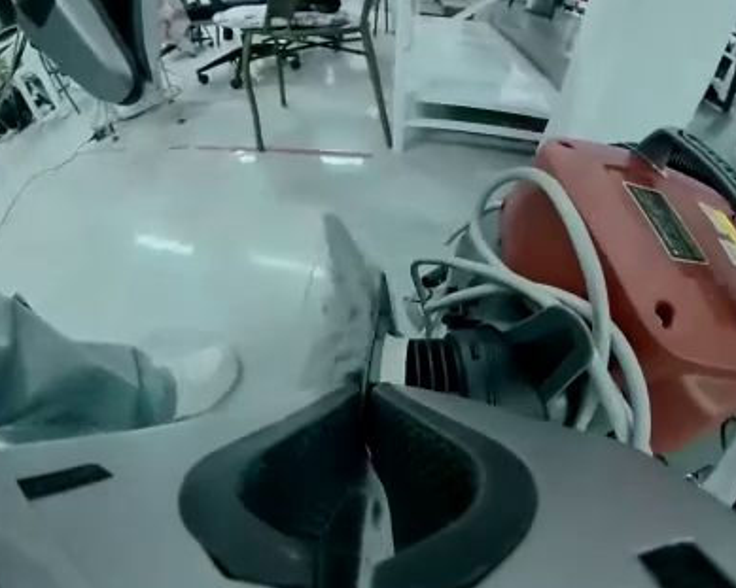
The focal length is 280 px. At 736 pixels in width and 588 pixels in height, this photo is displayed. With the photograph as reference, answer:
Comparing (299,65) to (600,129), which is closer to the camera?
(600,129)

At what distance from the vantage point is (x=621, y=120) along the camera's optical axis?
41.0cm

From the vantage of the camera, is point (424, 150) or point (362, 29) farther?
point (424, 150)

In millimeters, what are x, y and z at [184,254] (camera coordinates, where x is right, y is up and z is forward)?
(-473, 87, 663)

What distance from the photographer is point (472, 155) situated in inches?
32.94

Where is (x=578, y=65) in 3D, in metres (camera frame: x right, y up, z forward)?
(0.501, 0.514, 0.437)

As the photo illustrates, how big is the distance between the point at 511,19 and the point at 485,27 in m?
0.30

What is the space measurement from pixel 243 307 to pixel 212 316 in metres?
0.07

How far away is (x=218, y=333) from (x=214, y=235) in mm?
285

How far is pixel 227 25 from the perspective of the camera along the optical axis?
53.1 cm

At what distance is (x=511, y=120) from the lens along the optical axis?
746 mm

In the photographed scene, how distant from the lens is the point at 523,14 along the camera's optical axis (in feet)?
4.88

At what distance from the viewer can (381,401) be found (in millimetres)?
105

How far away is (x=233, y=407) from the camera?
19.21 inches

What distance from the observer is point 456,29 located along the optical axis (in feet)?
4.03

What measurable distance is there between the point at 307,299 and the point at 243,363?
0.18 meters

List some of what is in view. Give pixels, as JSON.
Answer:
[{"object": "white cord", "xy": [589, 267]}]

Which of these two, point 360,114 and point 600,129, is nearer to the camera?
point 600,129
